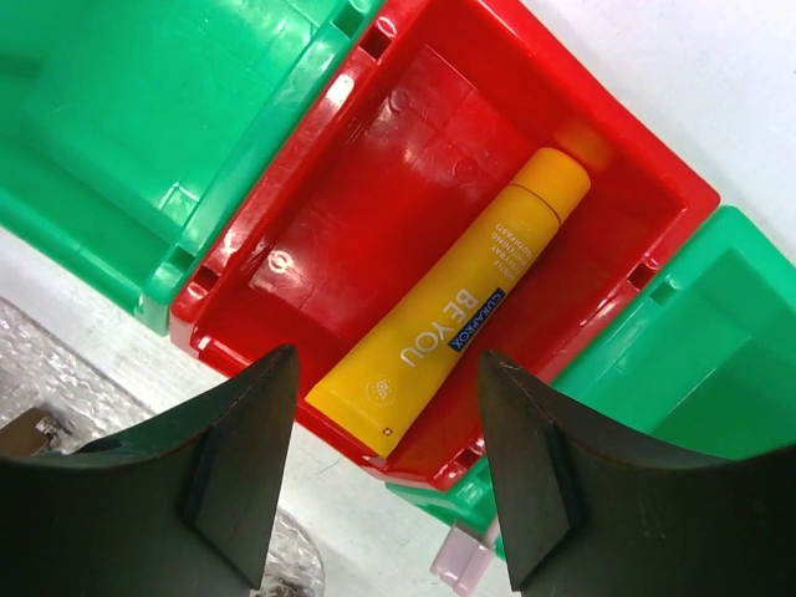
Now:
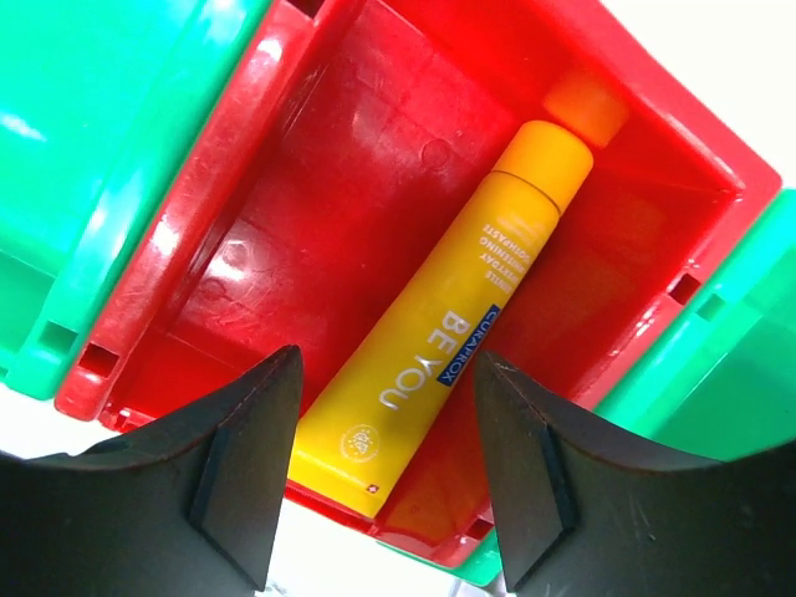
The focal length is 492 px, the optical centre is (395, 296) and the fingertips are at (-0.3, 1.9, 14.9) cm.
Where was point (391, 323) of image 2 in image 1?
[415, 297]
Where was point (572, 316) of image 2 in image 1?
[560, 301]
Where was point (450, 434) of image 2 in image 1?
[457, 393]
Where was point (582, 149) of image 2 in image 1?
[582, 173]
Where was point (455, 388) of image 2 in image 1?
[463, 356]
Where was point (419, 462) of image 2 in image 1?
[429, 413]
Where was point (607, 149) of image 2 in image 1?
[602, 175]
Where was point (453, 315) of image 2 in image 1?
[465, 292]
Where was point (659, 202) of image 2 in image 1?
[633, 213]
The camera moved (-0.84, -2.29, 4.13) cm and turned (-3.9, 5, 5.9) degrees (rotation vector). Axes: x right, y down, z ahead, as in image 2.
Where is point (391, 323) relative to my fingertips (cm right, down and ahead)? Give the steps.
In image 1: (415, 297)
Lens distortion: small
With the camera's turn undone = (415, 297) rotated by (3.9, -5, -5.9) degrees = (370, 264)
Parallax in y = 264 - 323 = -59 px
Pixels from centre = 264 - 296 = -32 px
Depth = (focal length · move down - pixels from centre · move ahead) / parallax = (492 · (-2.29) - (-32) · 4.13) / (-59) = (-1126.68 - (-132.16)) / (-59) = -994.52 / (-59) = 16.9 cm
Right of the camera = (x - centre x) · depth / focal length = (391 - 395) · 16.9 / 492 = -0.1 cm
Down from the camera = (y - centre y) · depth / focal length = (323 - 296) · 16.9 / 492 = 0.9 cm
From the fingertips = (right, down, depth) - fingertips = (-0.1, 0.9, 16.9) - (-0.3, 1.9, 14.9) = (0.2, -1.0, 2.0) cm
Between the fingers? no
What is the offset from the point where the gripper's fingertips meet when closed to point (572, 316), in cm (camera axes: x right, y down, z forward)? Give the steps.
In image 1: (560, 301)
Lens distortion: small
With the camera's turn undone = (560, 301) rotated by (3.9, -5, -5.9) degrees = (512, 253)
Parallax in y = 253 - 316 = -63 px
Pixels from centre = 253 - 296 = -43 px
Depth = (focal length · move down - pixels from centre · move ahead) / parallax = (492 · (-2.29) - (-43) · 4.13) / (-63) = (-1126.68 - (-177.59)) / (-63) = -949.09 / (-63) = 15.1 cm
Right of the camera = (x - centre x) · depth / focal length = (572 - 395) · 15.1 / 492 = 5.4 cm
Down from the camera = (y - centre y) · depth / focal length = (316 - 296) · 15.1 / 492 = 0.6 cm
From the fingertips = (right, down, depth) - fingertips = (5.4, 0.6, 15.1) - (-0.3, 1.9, 14.9) = (5.7, -1.3, 0.2) cm
Between the fingers? no
